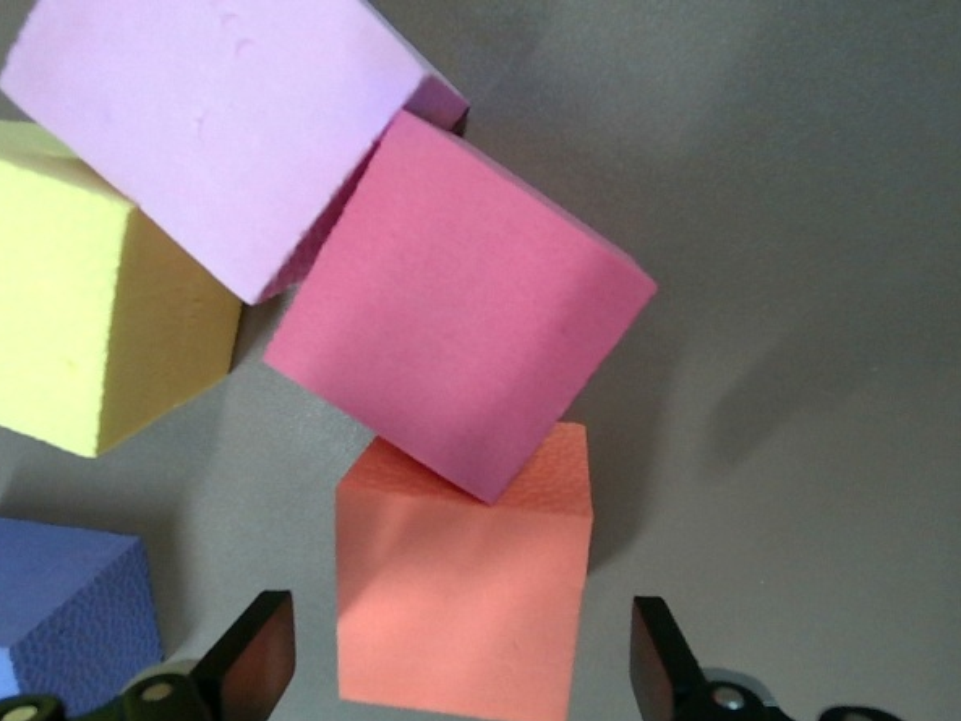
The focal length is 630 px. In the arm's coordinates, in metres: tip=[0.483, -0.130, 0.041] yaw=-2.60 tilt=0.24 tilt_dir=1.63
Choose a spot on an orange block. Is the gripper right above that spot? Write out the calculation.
Orange block: pixel (461, 587)
Where the gripper would land: (463, 633)
Offset right in the image ~ 0.003 m
Offset up in the image ~ 0.020 m
Image right, in the arm's axes = (cos(yaw), sin(yaw)) = (cos(-2.60), sin(-2.60)) = (-0.857, -0.516)
Image up, in the arm's axes = (-sin(yaw), cos(yaw)) = (0.516, -0.857)
Move = offset right * image right + offset up * image up = 0.003 * (-0.857, -0.516) + 0.020 * (0.516, -0.857) = (0.008, -0.019) m
Target = tip + move = (0.483, -0.130) + (0.008, -0.019) = (0.491, -0.149) m
Length of the move = sqrt(0.008**2 + (-0.019)**2) = 0.021 m
Lined up (within 0.02 m)? 0.021 >= 0.02, so no
